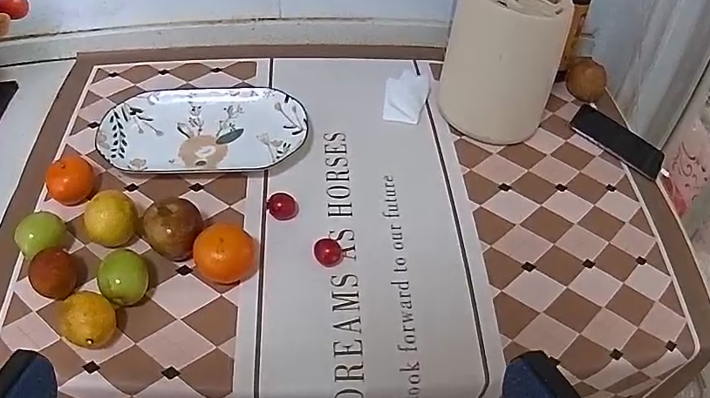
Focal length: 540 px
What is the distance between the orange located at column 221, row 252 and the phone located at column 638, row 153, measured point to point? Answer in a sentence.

Between the orange located at column 221, row 252 and the phone located at column 638, row 153, the distance is 0.607 meters.

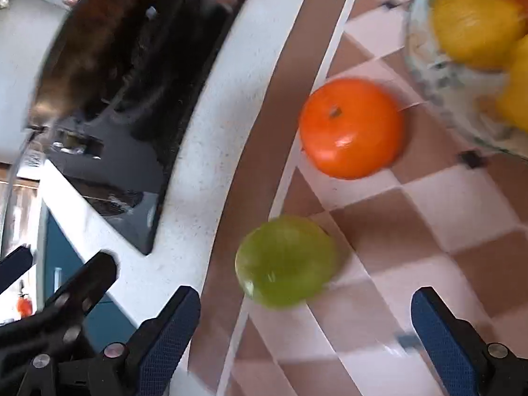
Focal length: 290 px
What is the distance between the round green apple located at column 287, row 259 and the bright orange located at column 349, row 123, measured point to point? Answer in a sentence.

Between the round green apple located at column 287, row 259 and the bright orange located at column 349, row 123, the distance is 0.079 meters.

